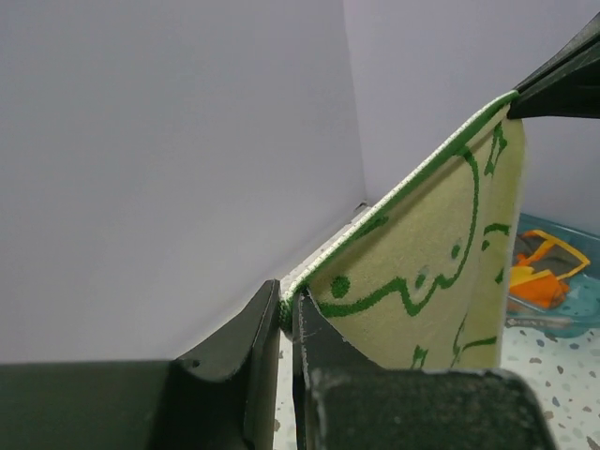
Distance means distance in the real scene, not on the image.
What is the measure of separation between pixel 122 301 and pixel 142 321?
0.07 meters

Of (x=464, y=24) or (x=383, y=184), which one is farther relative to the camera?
(x=383, y=184)

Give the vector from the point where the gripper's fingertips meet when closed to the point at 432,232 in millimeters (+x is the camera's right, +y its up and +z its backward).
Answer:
(86, 22, -76)

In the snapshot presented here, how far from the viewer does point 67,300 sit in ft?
1.98

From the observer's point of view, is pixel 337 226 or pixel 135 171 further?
pixel 337 226

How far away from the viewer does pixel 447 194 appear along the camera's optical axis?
0.23 metres

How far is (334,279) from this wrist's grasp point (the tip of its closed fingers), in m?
0.03

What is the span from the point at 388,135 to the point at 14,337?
894mm

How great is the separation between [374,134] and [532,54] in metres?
0.42

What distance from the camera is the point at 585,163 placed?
68.3 centimetres

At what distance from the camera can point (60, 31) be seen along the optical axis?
0.49 meters

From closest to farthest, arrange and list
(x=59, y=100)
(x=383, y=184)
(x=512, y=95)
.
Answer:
(x=512, y=95)
(x=59, y=100)
(x=383, y=184)

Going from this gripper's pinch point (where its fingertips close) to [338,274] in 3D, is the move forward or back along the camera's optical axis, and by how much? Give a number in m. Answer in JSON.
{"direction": "forward", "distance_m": 0.020}

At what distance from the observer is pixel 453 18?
71.6 centimetres

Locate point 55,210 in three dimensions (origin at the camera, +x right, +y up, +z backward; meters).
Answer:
(-0.380, 0.027, -0.550)

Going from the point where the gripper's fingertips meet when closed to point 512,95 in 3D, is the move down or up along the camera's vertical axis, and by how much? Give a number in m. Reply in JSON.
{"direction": "up", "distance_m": 0.121}

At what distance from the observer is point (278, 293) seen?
0.13 m

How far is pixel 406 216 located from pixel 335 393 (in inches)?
7.01

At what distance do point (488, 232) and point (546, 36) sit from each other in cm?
53.9

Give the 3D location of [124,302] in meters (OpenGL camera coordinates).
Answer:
(-0.339, -0.138, -0.676)

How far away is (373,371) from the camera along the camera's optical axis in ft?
0.11

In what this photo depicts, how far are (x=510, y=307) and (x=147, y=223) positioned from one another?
2.313 feet

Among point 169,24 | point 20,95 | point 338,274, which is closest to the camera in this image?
point 338,274

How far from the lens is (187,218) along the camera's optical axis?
2.359ft

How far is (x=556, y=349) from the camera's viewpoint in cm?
63.7

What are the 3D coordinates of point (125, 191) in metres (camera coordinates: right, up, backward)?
(-0.306, 0.061, -0.615)
